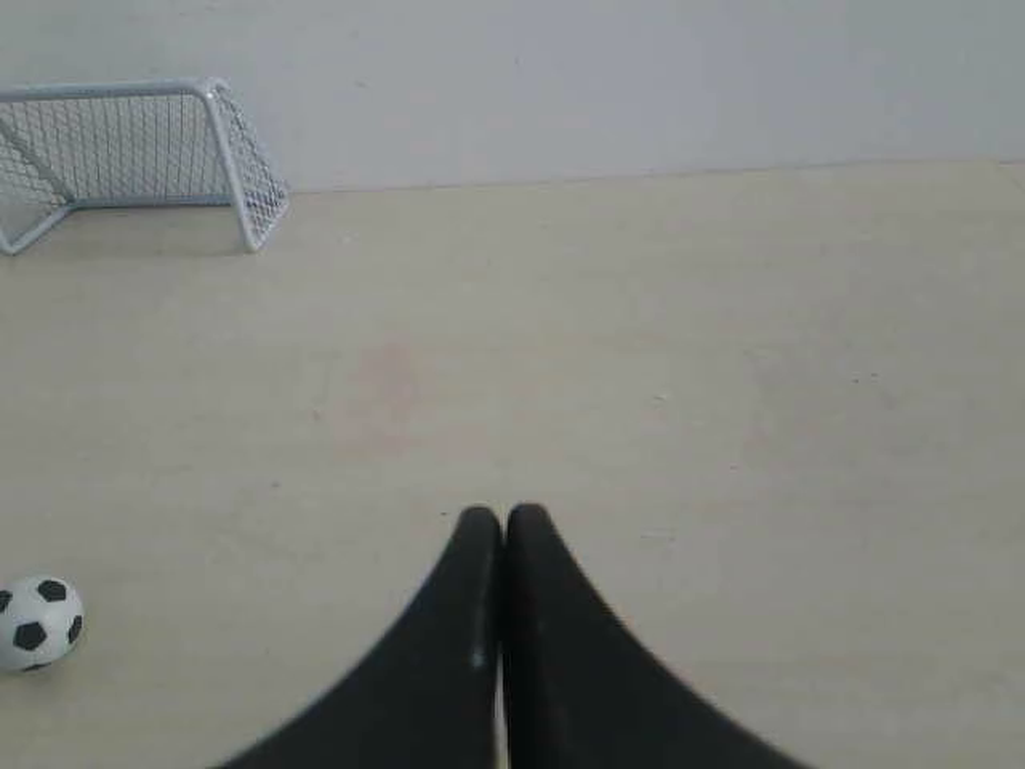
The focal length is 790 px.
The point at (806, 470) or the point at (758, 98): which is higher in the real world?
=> The point at (758, 98).
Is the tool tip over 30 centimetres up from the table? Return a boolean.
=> False.
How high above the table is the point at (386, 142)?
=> 4.7 centimetres.
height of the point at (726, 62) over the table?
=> 9.7 centimetres.
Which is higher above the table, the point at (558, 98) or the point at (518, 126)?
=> The point at (558, 98).
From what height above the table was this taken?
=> 27.2 centimetres.
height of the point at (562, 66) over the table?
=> 10.1 centimetres.
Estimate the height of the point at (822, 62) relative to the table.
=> 9.2 centimetres.
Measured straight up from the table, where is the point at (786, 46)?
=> 10.6 centimetres.
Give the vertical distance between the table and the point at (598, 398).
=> 0.0 centimetres.
